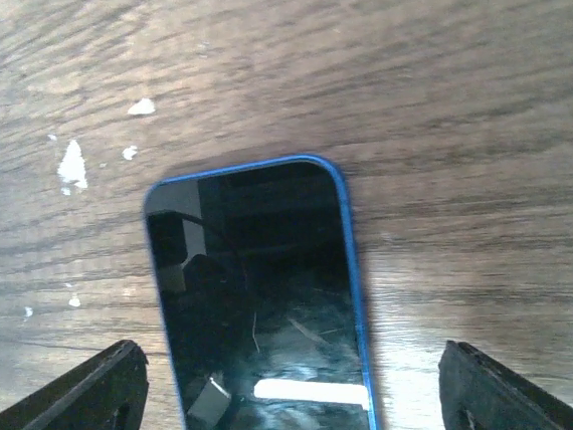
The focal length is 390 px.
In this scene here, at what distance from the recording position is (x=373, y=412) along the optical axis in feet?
0.366

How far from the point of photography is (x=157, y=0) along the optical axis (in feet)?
0.421

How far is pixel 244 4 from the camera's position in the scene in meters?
0.117

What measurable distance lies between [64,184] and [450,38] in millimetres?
147

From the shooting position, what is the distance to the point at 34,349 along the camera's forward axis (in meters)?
0.183

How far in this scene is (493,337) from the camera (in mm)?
104

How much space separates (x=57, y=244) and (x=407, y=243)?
0.468 ft

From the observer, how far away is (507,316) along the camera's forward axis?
0.334 feet

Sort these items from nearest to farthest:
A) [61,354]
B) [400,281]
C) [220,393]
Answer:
[400,281]
[220,393]
[61,354]

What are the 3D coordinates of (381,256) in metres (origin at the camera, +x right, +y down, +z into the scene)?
(0.027, 0.012, 0.113)

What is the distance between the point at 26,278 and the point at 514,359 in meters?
0.195

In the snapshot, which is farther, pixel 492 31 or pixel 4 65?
pixel 4 65

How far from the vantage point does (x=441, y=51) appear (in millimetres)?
99

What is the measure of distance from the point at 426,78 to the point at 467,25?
0.049 ft

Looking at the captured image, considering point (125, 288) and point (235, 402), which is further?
point (125, 288)

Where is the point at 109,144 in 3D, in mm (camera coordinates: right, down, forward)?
(-66, -26, 146)

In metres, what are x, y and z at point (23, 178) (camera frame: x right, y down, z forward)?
(-0.113, -0.016, 0.167)

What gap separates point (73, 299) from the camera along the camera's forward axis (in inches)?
6.57

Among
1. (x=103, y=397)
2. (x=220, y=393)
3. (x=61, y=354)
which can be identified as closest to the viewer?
(x=103, y=397)

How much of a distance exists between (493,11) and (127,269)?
14.4 cm

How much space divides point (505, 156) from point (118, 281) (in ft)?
0.461

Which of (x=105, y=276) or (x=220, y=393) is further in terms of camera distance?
(x=105, y=276)

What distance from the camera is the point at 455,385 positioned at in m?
0.090
